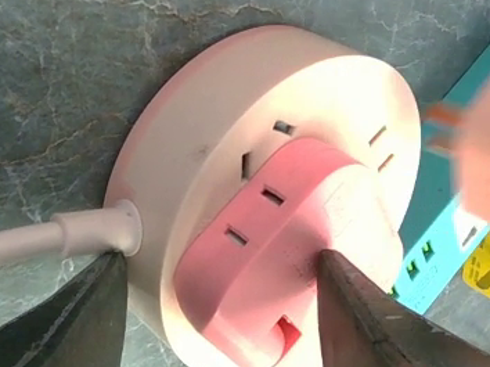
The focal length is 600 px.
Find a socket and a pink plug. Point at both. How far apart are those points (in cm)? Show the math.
Socket: at (278, 86), depth ≈ 13.6 cm
Pink plug: at (303, 208), depth ≈ 13.5 cm
Difference across the image ≈ 2.8 cm
Depth difference = 13.6 - 13.5 = 0.1 cm
Total distance = √(difference across the image² + depth difference²) = √(2.8² + 0.1²) = 2.8 cm
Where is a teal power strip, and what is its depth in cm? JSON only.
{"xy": [442, 231], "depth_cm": 22.6}
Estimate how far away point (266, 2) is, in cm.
16.1
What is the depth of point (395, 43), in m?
0.207
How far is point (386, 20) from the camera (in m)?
0.199
